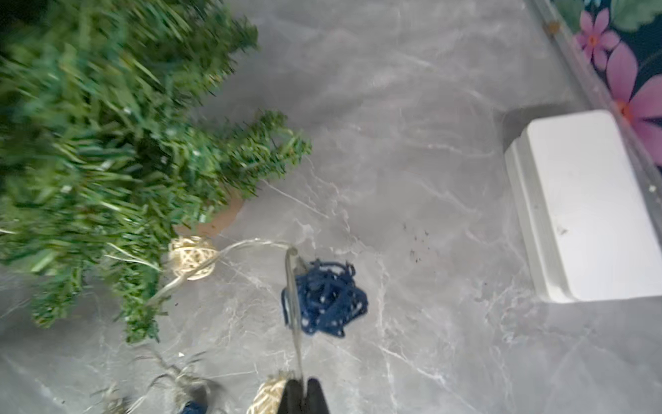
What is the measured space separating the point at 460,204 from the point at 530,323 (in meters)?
0.113

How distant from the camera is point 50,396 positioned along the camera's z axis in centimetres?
33.4

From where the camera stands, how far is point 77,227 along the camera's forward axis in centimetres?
14.9

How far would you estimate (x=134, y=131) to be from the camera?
151 millimetres

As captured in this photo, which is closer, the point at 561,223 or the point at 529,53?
the point at 561,223

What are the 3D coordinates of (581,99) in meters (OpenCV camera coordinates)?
(0.251, -0.102, 0.372)

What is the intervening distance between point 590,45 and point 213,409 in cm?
52.7

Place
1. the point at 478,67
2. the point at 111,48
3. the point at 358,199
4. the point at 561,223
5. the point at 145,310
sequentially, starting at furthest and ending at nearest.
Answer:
the point at 478,67 → the point at 358,199 → the point at 561,223 → the point at 145,310 → the point at 111,48

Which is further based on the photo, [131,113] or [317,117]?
[317,117]

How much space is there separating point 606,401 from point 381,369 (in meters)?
0.173

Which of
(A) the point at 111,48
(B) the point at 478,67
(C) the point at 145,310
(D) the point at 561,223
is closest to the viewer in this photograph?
(A) the point at 111,48

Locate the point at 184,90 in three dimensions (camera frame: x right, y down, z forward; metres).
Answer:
(-0.077, -0.057, 0.167)

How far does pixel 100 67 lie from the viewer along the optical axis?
133 millimetres

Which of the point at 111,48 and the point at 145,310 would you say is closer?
the point at 111,48

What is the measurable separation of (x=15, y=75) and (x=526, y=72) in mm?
432

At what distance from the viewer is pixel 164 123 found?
155mm

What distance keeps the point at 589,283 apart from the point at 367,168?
0.202m

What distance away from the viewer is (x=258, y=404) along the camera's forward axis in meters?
0.308

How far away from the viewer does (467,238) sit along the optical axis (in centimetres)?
33.9

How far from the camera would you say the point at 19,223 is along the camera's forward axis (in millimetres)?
141

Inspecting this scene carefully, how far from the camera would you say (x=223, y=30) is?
199mm

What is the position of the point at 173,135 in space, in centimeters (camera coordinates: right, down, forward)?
(-7.9, -3.4, 15.8)

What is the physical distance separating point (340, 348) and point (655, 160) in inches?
13.67
